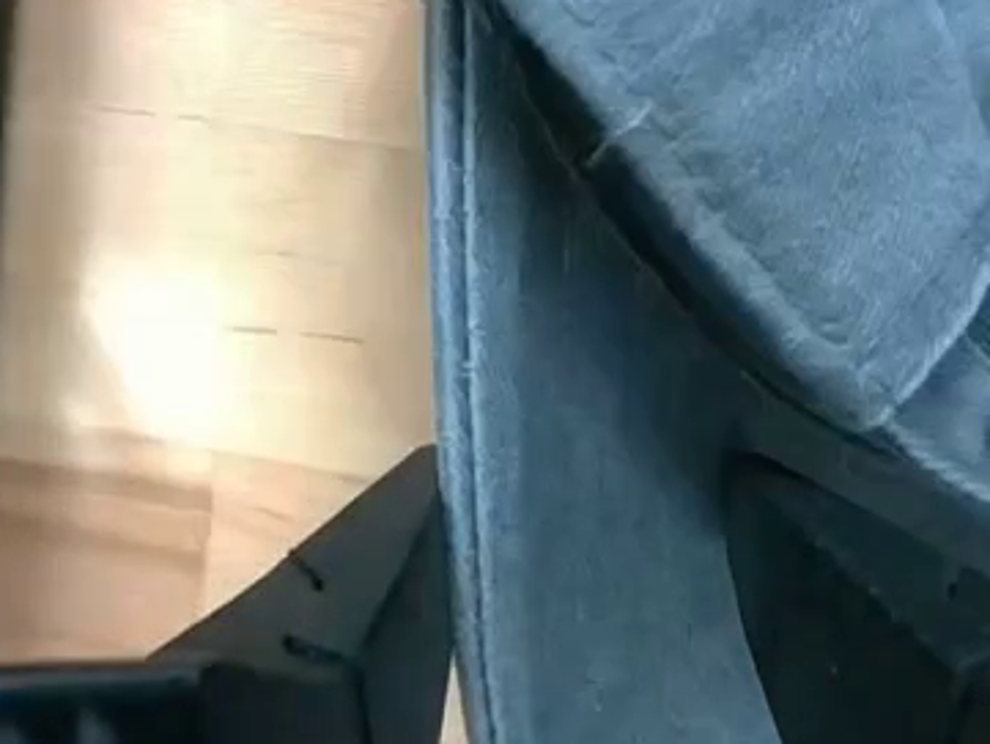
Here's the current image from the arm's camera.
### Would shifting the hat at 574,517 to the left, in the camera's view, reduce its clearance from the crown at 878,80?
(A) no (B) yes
(A)

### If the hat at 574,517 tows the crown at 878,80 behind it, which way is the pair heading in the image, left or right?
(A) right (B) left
(B)

